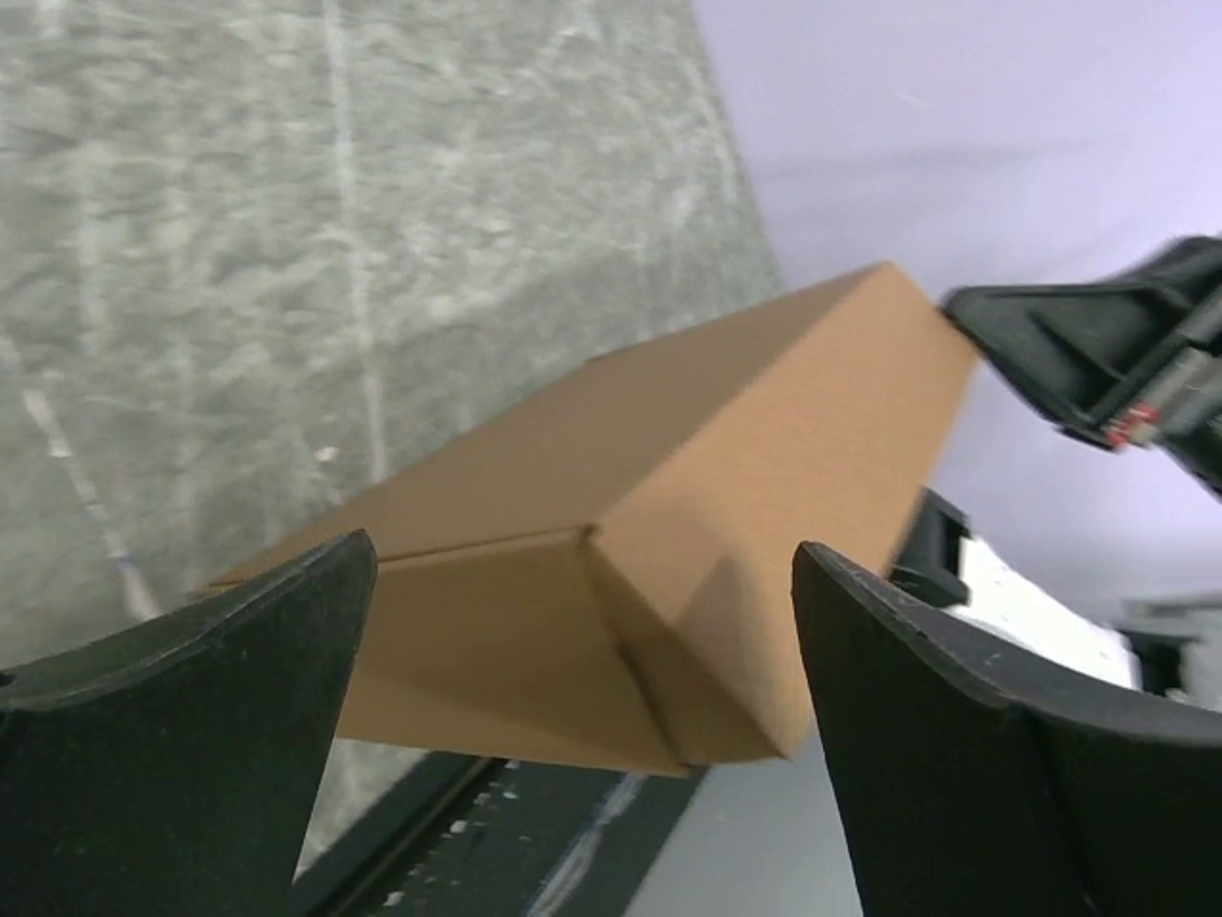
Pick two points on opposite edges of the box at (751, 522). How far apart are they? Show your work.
Actual size ~ 25.6 cm
Edges: (373, 741), (960, 402)
Size in the image = sqrt((960 - 373)**2 + (741 - 402)**2) = 678 px
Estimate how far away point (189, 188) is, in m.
0.282
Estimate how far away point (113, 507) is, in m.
0.244
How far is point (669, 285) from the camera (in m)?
0.544
